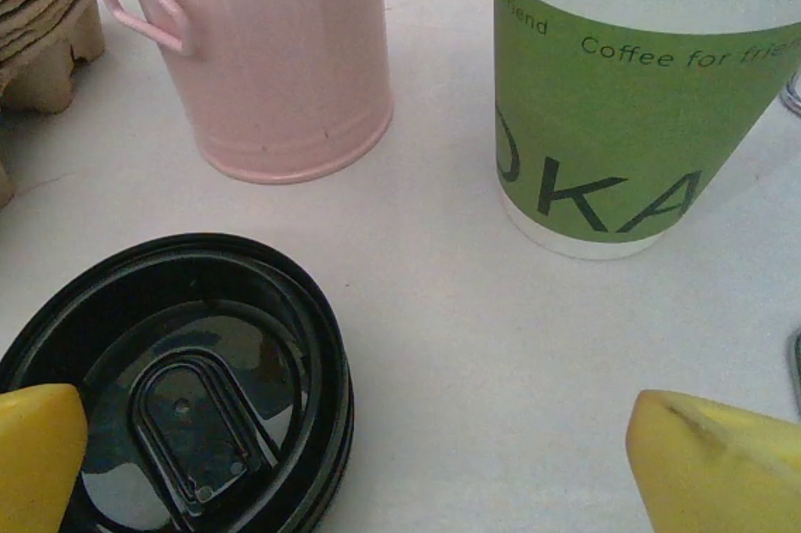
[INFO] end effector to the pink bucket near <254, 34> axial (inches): 4
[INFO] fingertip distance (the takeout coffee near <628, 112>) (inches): 4
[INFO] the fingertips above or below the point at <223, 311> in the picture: below
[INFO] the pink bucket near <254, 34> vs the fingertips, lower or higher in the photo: higher
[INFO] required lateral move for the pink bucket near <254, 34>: left
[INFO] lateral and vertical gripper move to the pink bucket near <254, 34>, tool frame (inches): left by 1; up by 2
